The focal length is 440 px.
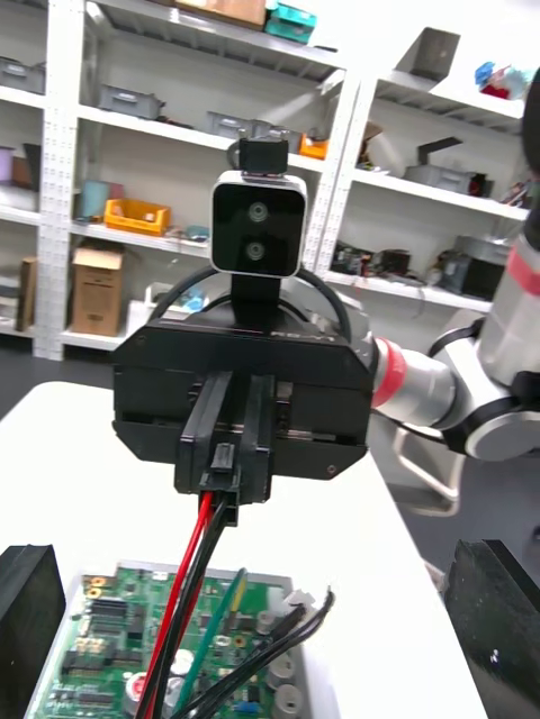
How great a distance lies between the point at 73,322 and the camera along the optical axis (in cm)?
253.8

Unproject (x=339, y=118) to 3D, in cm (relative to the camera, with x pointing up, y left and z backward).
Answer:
(125.8, -38.2, -229.5)

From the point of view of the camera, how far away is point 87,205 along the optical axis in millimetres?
2452

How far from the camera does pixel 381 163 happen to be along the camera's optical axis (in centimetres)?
275.2

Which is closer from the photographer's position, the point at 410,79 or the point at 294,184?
the point at 294,184

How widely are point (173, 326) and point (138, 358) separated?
0.02 m

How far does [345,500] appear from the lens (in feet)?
2.62

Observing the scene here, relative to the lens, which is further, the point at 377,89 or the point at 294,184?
the point at 377,89

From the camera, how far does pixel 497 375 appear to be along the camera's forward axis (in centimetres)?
32.8

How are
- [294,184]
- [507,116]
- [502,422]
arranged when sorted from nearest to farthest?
[294,184], [502,422], [507,116]

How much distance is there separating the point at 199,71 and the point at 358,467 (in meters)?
2.44

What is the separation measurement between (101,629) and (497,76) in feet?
10.25

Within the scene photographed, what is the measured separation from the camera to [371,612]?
57.4 centimetres

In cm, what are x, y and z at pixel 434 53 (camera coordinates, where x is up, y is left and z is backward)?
(148.8, -82.1, -212.5)

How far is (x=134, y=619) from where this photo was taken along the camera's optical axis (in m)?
0.34

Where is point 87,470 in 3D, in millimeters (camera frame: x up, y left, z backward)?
(-185, 294, -722)

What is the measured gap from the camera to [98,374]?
97.48 inches

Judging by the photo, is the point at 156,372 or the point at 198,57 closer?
the point at 156,372

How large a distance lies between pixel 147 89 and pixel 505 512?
2966 mm

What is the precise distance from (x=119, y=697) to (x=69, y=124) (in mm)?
2446

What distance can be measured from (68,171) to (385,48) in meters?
1.82

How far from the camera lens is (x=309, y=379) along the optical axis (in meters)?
0.20

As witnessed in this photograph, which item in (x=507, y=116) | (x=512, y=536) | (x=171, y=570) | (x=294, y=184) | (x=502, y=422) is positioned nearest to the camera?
(x=294, y=184)
